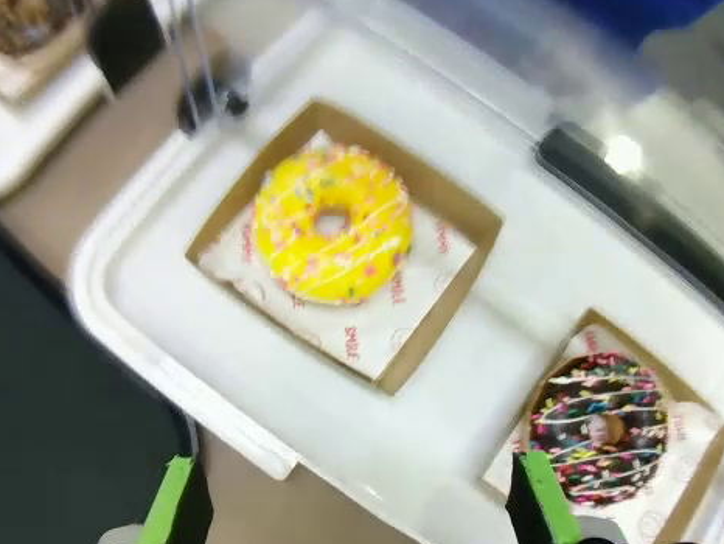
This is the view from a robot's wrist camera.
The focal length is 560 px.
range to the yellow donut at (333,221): 13.2 inches
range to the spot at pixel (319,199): 12.7 inches
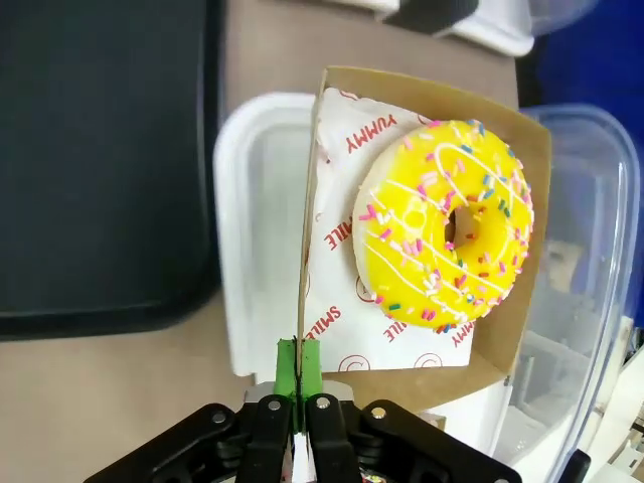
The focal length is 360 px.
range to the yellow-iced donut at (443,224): 5.2 inches
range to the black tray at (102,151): 7.6 inches
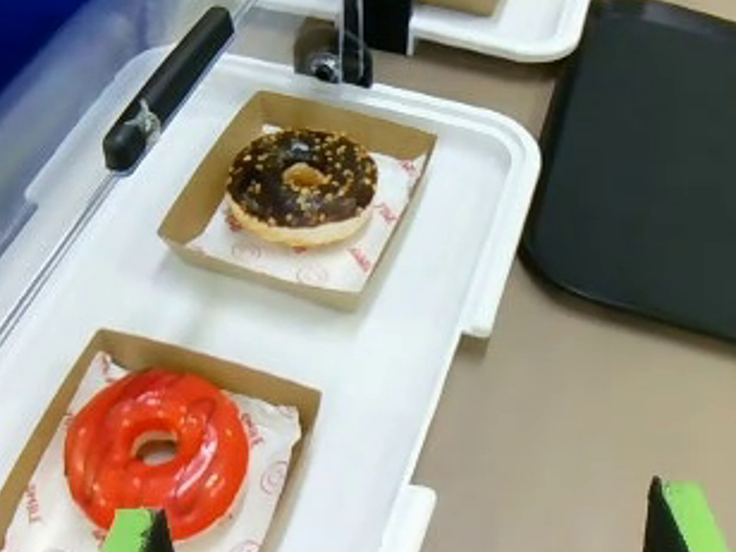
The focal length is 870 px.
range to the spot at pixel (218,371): 17.5 inches
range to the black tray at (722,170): 23.3 inches
